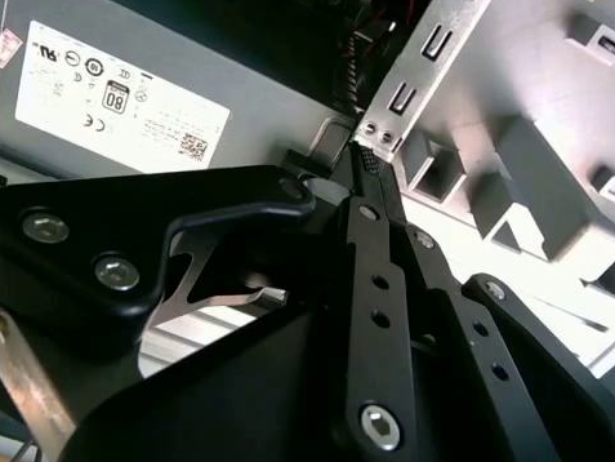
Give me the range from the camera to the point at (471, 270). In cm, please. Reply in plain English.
Depth: 43.1 cm.
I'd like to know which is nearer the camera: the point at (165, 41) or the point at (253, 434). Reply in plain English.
That's the point at (253, 434).
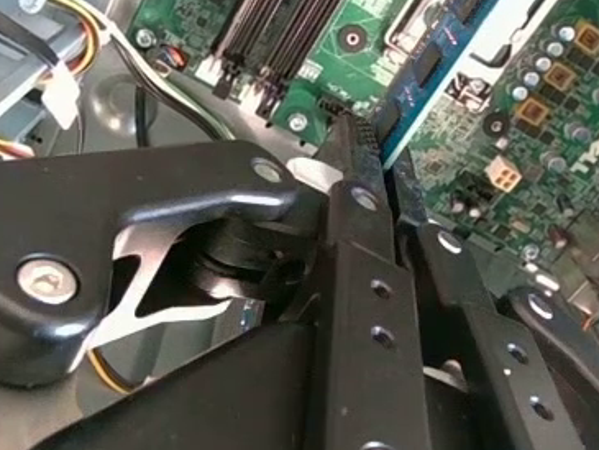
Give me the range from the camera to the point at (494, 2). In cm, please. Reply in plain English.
Depth: 14.0 cm.
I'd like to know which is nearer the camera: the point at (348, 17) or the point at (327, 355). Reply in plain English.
That's the point at (327, 355).
